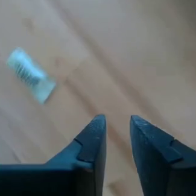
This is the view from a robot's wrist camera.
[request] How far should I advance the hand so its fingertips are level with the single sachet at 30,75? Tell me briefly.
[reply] About 4 in, forward only.
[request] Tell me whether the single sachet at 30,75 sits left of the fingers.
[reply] Yes.
